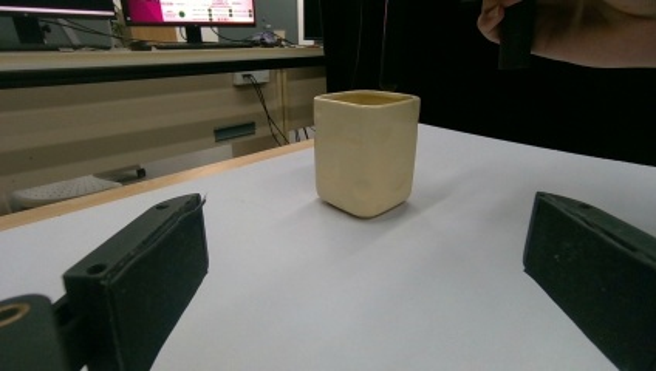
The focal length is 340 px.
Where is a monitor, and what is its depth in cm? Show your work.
Position in the image: (215, 17)
Endpoints: (126, 21), (256, 21)
Span in pixels = 256 − 126 = 130 px
Physical span ≈ 58.7 cm
Distance from the camera = focal length × physical span ÷ span in pixels = 340 × 58.7 ÷ 130 = 153.5 cm
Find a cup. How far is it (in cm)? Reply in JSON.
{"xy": [365, 119], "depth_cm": 28.0}
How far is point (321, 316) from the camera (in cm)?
21.2
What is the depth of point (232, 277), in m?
0.25
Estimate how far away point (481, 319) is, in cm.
20.9
